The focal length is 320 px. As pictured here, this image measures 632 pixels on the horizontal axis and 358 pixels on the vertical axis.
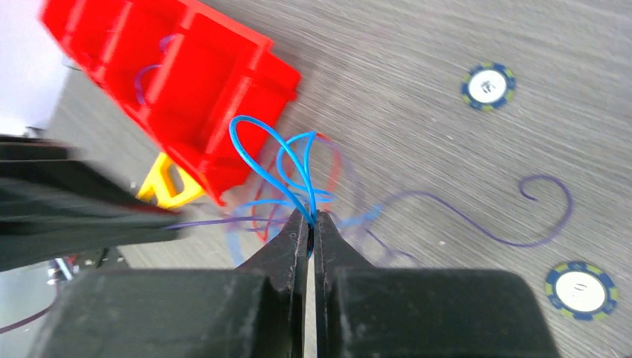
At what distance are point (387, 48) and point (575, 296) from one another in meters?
0.256

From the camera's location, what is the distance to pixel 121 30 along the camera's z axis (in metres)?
0.402

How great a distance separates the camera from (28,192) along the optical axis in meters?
0.146

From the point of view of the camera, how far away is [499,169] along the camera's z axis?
0.851 feet

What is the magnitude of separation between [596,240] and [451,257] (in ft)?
0.324

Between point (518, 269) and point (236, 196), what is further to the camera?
point (236, 196)

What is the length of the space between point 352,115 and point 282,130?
0.087 m

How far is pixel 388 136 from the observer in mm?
306

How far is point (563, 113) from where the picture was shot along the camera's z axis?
0.242m

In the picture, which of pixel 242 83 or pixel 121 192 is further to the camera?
pixel 242 83

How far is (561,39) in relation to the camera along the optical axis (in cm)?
24.6

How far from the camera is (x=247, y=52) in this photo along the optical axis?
0.395 metres

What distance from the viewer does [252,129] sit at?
0.342 meters

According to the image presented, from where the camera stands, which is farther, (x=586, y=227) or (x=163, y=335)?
(x=586, y=227)

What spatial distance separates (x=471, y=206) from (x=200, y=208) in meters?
0.319

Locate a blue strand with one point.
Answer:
(257,160)

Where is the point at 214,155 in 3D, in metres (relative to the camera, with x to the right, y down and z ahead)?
(-0.100, -0.024, 0.310)

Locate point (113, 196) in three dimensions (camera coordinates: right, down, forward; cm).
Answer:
(-11.7, 0.9, 18.3)

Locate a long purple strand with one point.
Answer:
(477,224)
